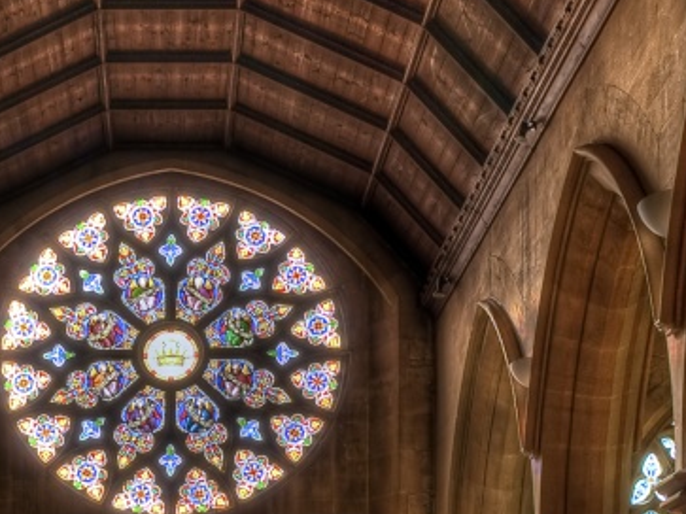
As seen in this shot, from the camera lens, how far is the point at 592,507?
1630 cm

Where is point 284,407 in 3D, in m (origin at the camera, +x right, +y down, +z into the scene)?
(-0.63, 1.63, 23.35)

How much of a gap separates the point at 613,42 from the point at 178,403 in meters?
10.1

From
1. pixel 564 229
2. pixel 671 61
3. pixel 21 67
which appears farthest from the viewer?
pixel 21 67

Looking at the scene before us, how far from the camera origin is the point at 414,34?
60.9 feet

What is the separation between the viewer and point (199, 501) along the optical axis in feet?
75.7

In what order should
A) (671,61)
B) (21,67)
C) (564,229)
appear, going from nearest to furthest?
(671,61) < (564,229) < (21,67)

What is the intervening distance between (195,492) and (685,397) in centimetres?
1146

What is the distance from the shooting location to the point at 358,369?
23.4 m

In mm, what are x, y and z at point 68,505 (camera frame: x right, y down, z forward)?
(-2923, 2660, 22833)

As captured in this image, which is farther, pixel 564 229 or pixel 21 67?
pixel 21 67

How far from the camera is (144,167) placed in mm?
23559

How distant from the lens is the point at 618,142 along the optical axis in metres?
14.1

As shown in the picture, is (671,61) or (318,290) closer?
(671,61)

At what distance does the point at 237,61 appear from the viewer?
21.4 meters

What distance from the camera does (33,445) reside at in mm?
23008

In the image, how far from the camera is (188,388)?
77.0 ft

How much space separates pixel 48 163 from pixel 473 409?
223 inches

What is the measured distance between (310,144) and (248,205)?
4.96 feet

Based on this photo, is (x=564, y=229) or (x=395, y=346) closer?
(x=564, y=229)

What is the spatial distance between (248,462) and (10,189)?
395 cm

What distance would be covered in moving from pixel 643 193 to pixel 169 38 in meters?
8.45

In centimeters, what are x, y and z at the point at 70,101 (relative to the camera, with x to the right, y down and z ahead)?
(-279, -161, 2202)
